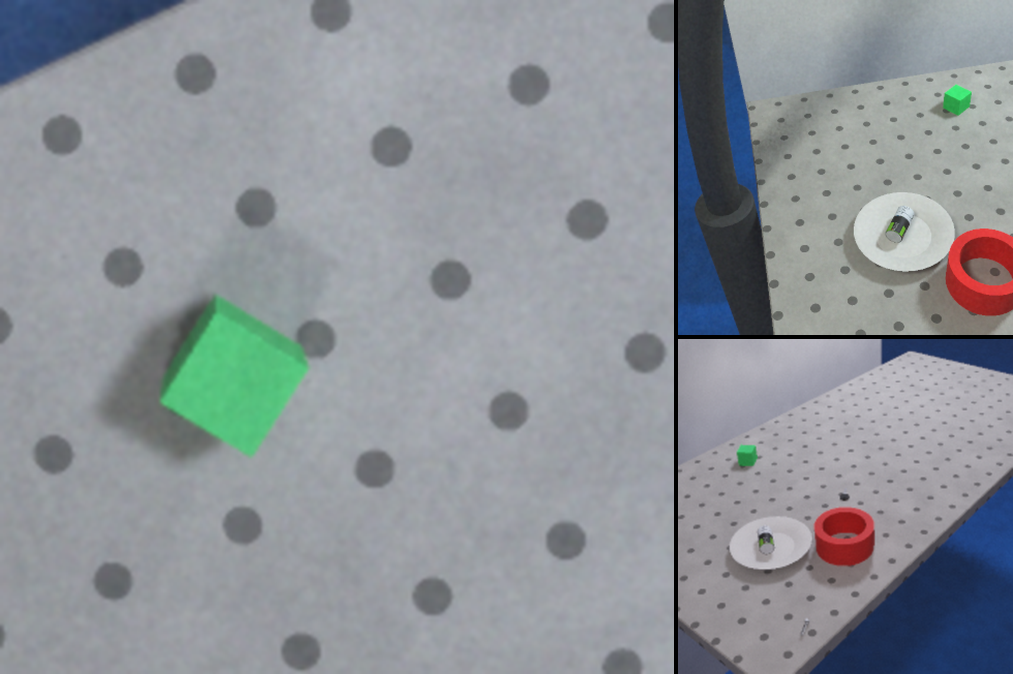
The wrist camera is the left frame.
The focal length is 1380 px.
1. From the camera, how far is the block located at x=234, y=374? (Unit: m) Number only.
0.441
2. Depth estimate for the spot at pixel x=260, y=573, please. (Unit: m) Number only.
0.492
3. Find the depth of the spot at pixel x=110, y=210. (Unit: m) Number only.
0.461
